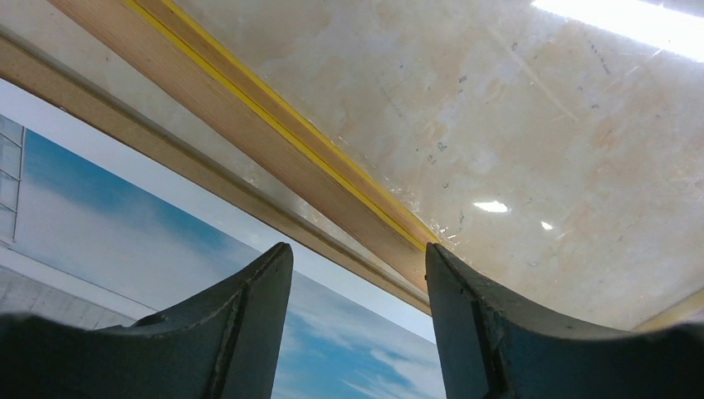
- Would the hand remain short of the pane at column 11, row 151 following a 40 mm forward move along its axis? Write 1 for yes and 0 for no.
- 0
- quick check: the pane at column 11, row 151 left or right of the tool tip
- left
